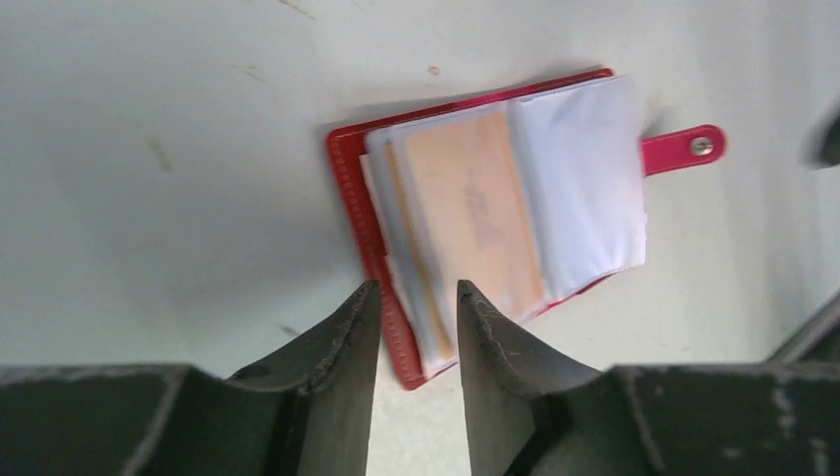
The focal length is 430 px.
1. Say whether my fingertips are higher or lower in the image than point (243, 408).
higher
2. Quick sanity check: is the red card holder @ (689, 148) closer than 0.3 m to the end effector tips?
yep
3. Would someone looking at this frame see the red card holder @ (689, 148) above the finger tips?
yep
